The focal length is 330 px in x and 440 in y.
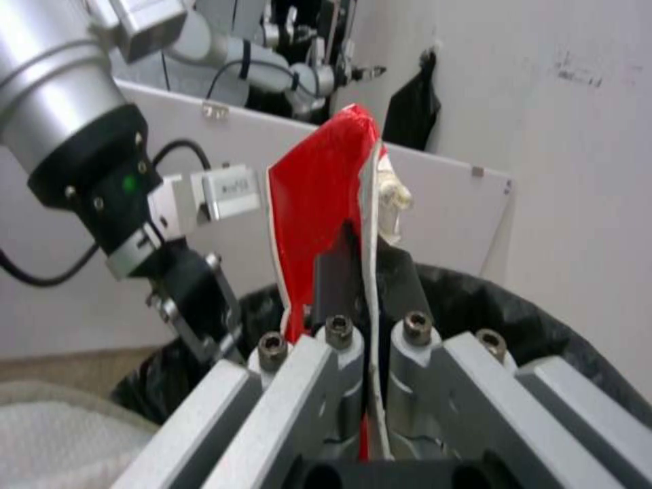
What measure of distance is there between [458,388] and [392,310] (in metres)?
0.028

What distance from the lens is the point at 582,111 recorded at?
37.30 inches

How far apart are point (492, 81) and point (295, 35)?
93.7 centimetres

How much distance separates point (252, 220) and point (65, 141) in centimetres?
48.4

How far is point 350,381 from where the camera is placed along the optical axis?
8.8 cm

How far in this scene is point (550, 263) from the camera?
0.988 m

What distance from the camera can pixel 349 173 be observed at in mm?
140

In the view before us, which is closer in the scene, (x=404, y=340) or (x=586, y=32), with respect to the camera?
(x=404, y=340)

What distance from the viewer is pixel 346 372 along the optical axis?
0.280ft

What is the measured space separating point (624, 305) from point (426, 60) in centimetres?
100.6

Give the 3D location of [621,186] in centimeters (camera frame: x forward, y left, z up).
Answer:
(85.8, -76.2, 11.3)

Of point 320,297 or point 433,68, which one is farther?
point 433,68

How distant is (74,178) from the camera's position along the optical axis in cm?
24.9

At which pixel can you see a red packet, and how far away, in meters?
(319, 203), 0.154 meters

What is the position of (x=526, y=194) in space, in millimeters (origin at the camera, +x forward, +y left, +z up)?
(1066, -640, 121)

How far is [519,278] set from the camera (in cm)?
106.5

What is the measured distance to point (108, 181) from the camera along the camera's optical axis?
264 millimetres

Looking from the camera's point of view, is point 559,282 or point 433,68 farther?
point 433,68
